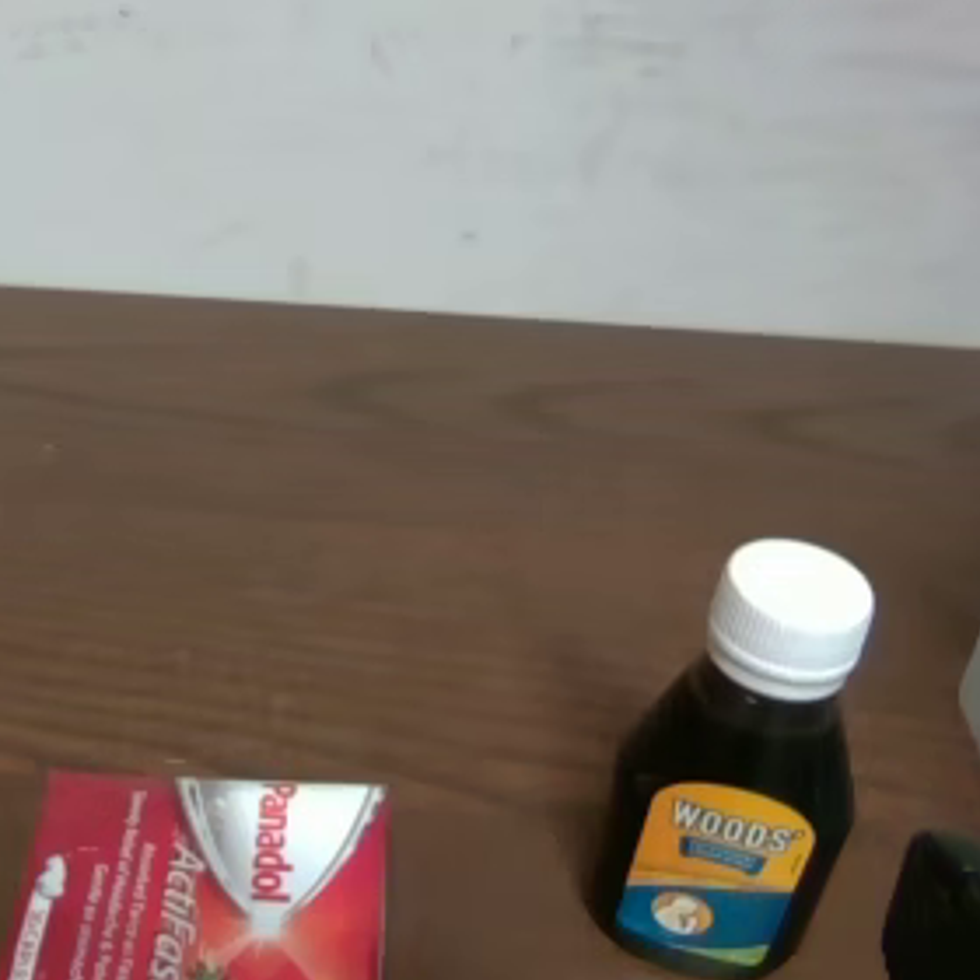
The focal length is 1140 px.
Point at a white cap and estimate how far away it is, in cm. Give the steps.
Location: (792, 603)
Opposite edges: (764, 695), (814, 546)
Size in the image = √((814 - 764)² + (695 - 546)²) = 157 px
Physical size ≈ 3.4 cm
Distance from the camera = focal length · physical size / size in the image = 1140 · 3.4 / 157 = 24.7 cm
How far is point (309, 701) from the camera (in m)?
0.360
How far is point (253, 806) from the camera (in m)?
0.280
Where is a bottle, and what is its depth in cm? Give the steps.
Location: (729, 785)
Opposite edges: (633, 735), (849, 779)
Size in the image = √((849 - 633)² + (779 - 735)²) = 220 px
Physical size ≈ 4.7 cm
Distance from the camera = focal length · physical size / size in the image = 1140 · 4.7 / 220 = 24.4 cm
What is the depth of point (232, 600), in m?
0.403
